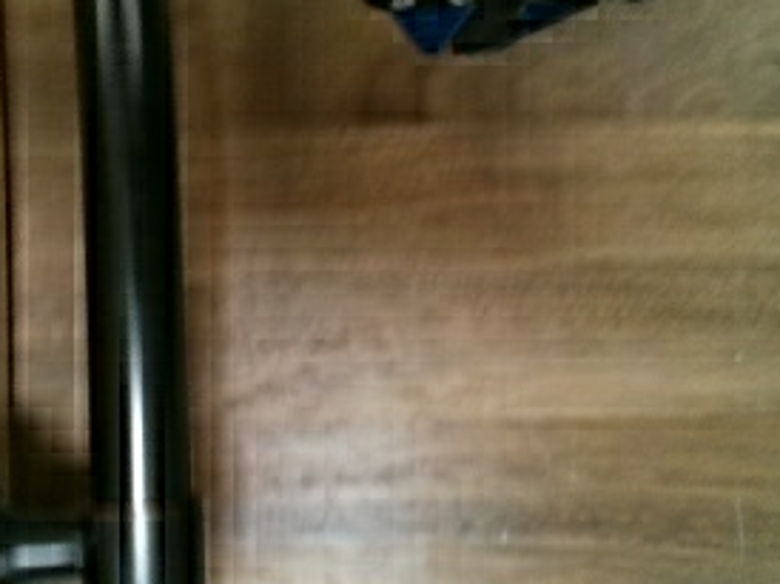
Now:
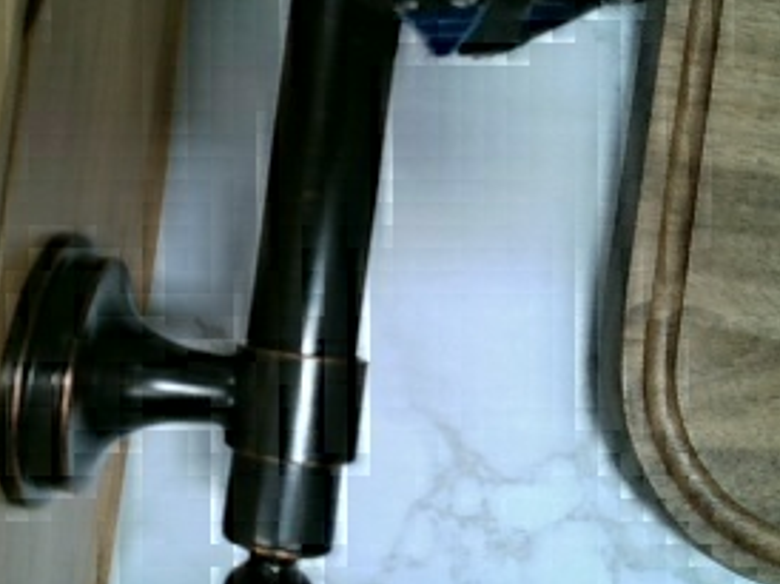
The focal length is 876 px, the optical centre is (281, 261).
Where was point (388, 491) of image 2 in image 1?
out of view
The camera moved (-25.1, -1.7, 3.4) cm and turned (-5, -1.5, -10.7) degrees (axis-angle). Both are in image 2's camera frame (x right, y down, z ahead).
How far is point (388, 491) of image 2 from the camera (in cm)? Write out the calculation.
In image 1: out of view, so can't triangulate
Depth ≈ 24.7 cm
